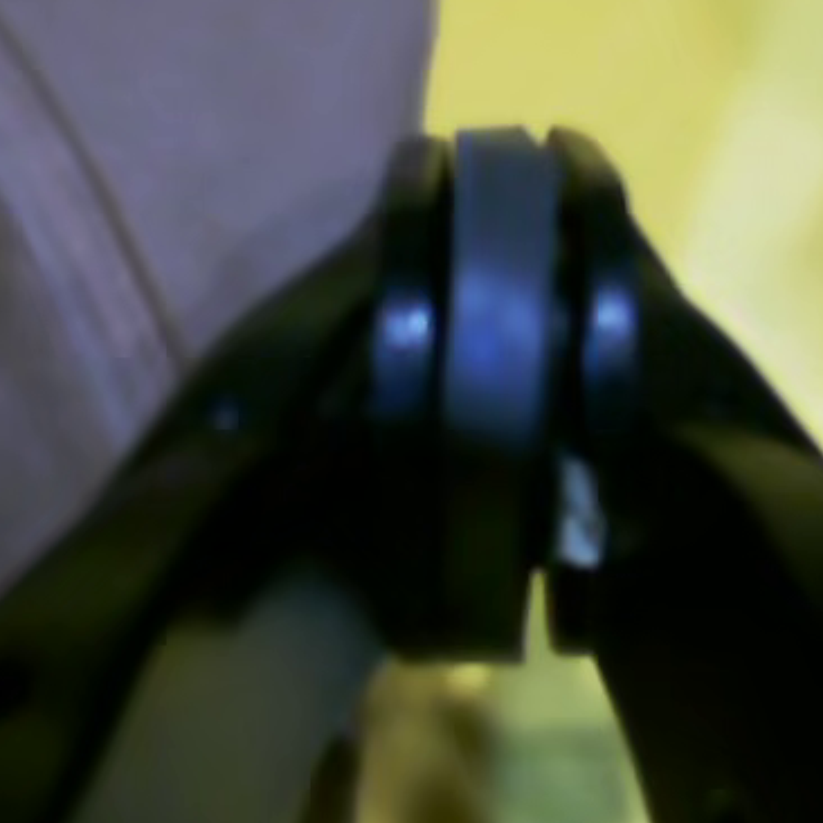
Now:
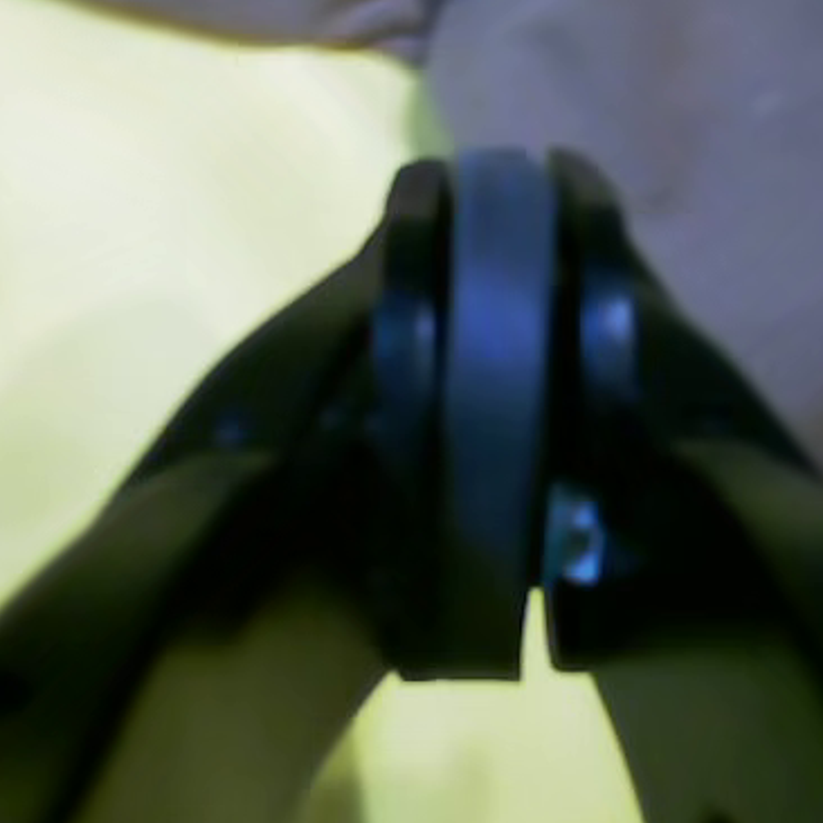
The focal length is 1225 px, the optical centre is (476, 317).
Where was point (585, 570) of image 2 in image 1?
on the gripper
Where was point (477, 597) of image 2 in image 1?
on the gripper
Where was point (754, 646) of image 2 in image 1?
on the gripper
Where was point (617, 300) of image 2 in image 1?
on the gripper
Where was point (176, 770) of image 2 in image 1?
on the gripper
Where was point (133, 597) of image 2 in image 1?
on the gripper
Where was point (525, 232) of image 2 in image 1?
on the gripper
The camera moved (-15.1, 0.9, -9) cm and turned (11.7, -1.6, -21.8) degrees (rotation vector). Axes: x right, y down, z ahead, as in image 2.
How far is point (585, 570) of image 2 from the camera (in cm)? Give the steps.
Same point in image 1: it moves with the camera, so can't triangulate
Depth by eye ≈ 9.9 cm
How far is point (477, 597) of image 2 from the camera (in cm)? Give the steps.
Same point in image 1: it moves with the camera, so can't triangulate
Depth by eye ≈ 10.3 cm
